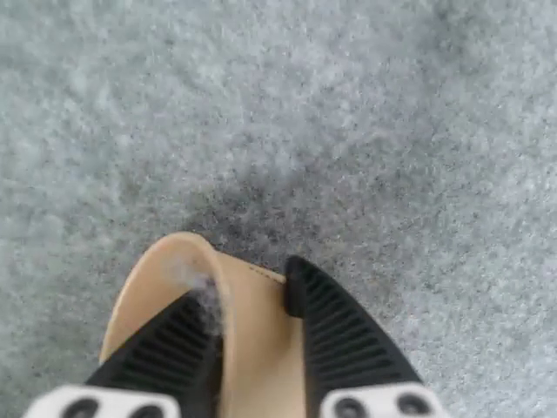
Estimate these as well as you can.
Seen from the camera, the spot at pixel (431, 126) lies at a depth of 16.6 centimeters.
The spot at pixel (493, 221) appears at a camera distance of 18.5 centimeters.
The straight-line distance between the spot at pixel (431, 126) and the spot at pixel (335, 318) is 10.1 centimeters.
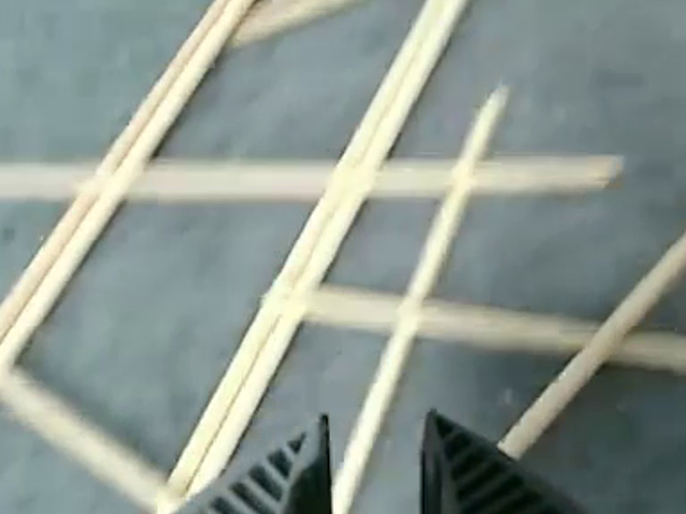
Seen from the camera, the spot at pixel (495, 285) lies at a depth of 22.0 centimeters.
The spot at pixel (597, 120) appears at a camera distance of 23.2 centimeters.
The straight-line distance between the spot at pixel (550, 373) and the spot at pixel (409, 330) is 4.0 centimeters.
